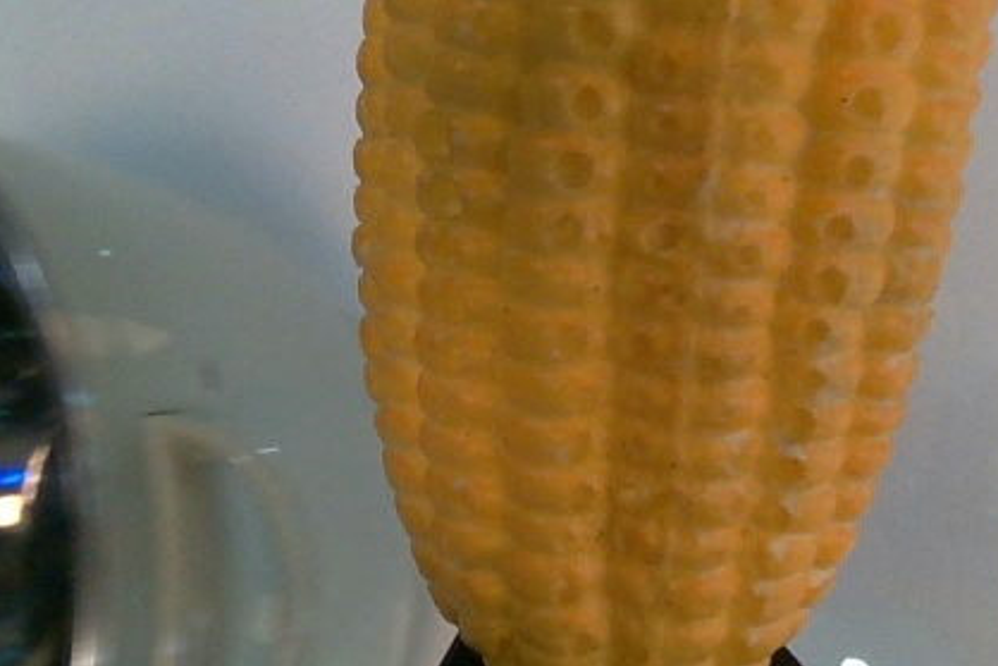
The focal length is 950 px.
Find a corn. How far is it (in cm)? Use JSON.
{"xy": [676, 46], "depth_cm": 6.1}
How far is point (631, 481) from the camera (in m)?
0.068
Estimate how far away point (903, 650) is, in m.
0.240
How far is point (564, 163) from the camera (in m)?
0.064
